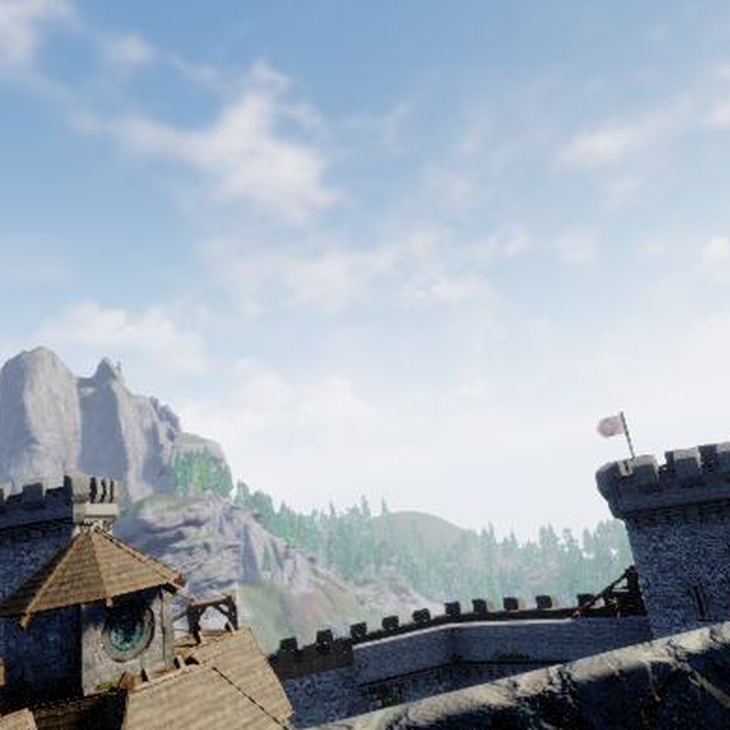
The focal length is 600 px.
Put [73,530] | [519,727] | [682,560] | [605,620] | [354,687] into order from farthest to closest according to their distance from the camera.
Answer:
[354,687], [73,530], [605,620], [682,560], [519,727]

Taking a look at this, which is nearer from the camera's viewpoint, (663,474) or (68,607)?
(68,607)

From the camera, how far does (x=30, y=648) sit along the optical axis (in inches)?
826

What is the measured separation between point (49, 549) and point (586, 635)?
128 feet

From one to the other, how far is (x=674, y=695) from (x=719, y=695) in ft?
0.36

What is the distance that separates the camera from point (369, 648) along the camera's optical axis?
49214 mm

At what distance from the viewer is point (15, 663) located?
21.2m

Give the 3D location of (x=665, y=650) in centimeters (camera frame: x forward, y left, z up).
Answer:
(138, -69, -65)

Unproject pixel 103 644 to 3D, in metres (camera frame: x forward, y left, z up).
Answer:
(21.56, 8.72, -9.39)

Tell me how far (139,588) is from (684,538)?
105ft

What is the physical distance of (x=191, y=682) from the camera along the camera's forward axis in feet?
68.6

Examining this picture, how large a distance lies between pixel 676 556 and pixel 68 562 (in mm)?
34099

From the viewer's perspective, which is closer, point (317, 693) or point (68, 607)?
point (68, 607)

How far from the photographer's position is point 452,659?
49655mm

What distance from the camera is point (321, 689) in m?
48.6

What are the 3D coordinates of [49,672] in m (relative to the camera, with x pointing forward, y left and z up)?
(20.70, 10.05, -9.84)

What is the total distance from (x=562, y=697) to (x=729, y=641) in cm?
43

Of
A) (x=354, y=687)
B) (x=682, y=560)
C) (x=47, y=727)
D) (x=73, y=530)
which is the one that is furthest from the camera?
(x=354, y=687)

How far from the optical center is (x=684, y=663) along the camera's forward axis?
1.35 m

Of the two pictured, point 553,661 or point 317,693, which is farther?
point 317,693

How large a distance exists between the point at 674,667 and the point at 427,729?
0.57 m

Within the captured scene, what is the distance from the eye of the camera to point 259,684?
25299 millimetres

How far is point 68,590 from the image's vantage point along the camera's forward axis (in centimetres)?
2152
